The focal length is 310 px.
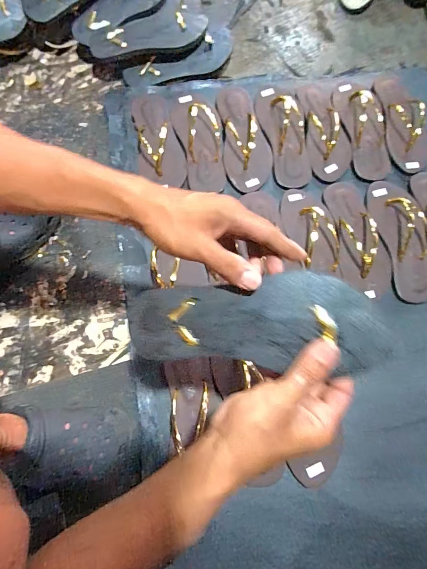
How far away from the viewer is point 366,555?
17.64 inches

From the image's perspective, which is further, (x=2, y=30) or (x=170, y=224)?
(x=2, y=30)

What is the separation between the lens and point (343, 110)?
0.63 metres

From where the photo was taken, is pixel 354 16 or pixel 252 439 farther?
pixel 354 16

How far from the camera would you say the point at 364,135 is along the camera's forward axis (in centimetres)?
61.7

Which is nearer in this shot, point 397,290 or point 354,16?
point 397,290

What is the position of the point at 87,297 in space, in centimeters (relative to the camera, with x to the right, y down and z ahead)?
(-21.7, 2.2, 54.9)

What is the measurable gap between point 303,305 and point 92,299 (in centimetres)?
39.5

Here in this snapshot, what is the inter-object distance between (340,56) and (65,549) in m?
0.92

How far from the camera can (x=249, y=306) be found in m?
0.29

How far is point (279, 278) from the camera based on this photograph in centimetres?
28.3

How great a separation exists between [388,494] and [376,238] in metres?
0.41

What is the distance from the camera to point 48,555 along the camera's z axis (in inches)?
10.19

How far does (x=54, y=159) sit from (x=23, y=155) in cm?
2.3

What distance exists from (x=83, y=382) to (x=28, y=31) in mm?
697

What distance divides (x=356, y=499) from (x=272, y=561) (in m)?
0.15

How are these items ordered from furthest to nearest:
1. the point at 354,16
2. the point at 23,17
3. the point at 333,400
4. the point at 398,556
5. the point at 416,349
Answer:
the point at 354,16 → the point at 23,17 → the point at 416,349 → the point at 398,556 → the point at 333,400

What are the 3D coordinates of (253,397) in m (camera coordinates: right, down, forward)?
(0.032, 0.091, 0.256)

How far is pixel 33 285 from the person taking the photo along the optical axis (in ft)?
1.84

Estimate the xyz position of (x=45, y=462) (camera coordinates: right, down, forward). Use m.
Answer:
(-0.225, 0.237, 0.431)

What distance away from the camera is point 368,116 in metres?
0.62

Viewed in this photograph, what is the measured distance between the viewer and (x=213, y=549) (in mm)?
454

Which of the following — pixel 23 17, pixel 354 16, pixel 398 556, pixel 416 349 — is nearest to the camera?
pixel 398 556
